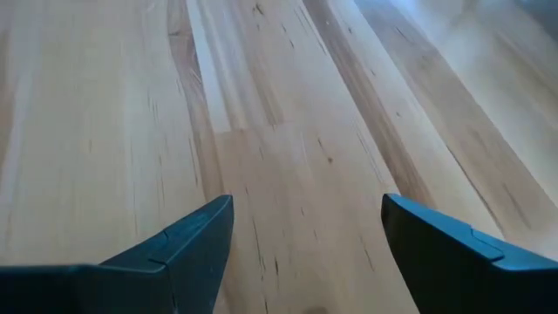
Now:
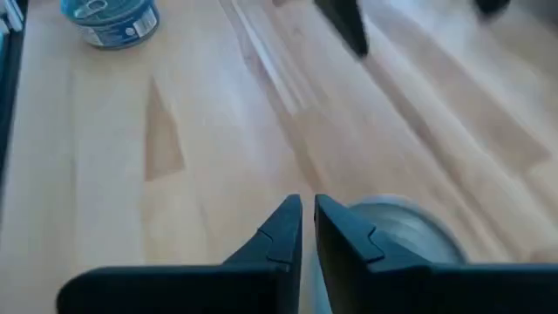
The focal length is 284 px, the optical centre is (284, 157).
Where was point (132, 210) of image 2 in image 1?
out of view
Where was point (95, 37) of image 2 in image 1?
out of view
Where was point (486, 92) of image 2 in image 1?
[503, 140]
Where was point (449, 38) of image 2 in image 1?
[459, 57]
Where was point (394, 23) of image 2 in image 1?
[391, 23]
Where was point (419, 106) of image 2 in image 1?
[412, 149]
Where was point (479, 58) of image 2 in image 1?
[496, 90]
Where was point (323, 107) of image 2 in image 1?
[271, 130]
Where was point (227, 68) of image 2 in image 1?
[137, 44]
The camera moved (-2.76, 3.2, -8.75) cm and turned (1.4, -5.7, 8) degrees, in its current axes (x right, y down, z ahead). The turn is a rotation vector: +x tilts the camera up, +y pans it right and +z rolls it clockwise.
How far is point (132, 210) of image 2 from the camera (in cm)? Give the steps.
In image 1: out of view, so can't triangulate
Estimated depth ≈ 19.9 cm
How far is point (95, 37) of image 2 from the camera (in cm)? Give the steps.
In image 1: out of view, so can't triangulate
Estimated depth ≈ 27.6 cm
